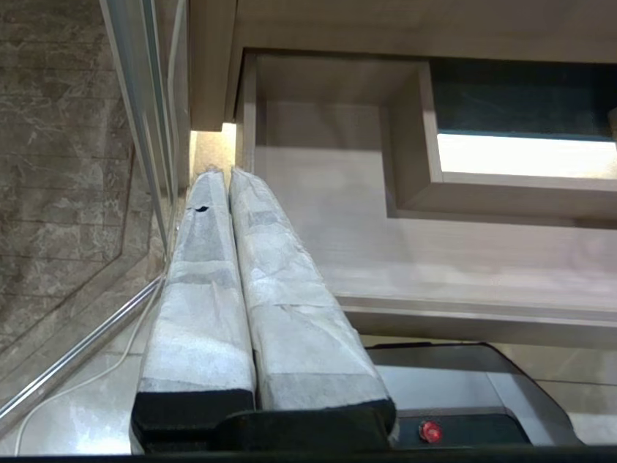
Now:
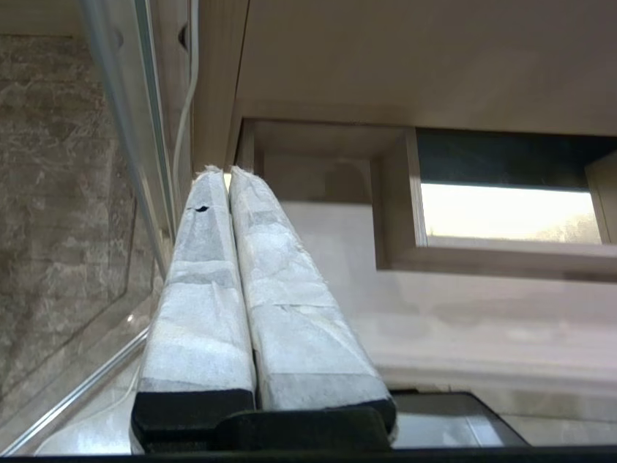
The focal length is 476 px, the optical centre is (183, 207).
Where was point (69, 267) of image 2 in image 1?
[61, 228]
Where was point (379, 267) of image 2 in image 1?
[390, 214]
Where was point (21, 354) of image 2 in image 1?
[10, 318]
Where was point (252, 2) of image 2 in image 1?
out of view
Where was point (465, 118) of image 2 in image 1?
[482, 41]
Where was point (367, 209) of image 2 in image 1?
[377, 155]
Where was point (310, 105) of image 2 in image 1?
[315, 26]
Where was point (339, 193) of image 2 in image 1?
[345, 139]
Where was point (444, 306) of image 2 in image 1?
[460, 255]
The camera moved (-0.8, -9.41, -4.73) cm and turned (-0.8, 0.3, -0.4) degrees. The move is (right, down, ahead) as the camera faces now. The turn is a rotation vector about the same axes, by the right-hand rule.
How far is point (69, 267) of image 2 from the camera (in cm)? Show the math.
Match in image 1: (61, 228)
Lens distortion: small
Corrected for the turn = (61, 228) rotated by (0.8, -0.3, 0.4) degrees = (58, 221)
Parallax in y = 221 - 267 = -46 px
Pixels from centre = 221 - 207 = 14 px
Depth = (focal length * move down - pixels from centre * move ahead) / parallax = (476 * (-9.41) - 14 * (-4.73)) / (-46) = (-4479.16 - (-66.22)) / (-46) = -4412.94 / (-46) = 95.9 cm
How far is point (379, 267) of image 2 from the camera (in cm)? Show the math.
Match in image 1: (390, 214)
Lens distortion: small
Corrected for the turn = (390, 214) rotated by (0.8, -0.3, 0.4) degrees = (387, 209)
Parallax in y = 209 - 267 = -58 px
Pixels from centre = 209 - 207 = 2 px
Depth = (focal length * move down - pixels from centre * move ahead) / parallax = (476 * (-9.41) - 2 * (-4.73)) / (-58) = (-4479.16 - (-9.46)) / (-58) = -4469.7 / (-58) = 77.1 cm
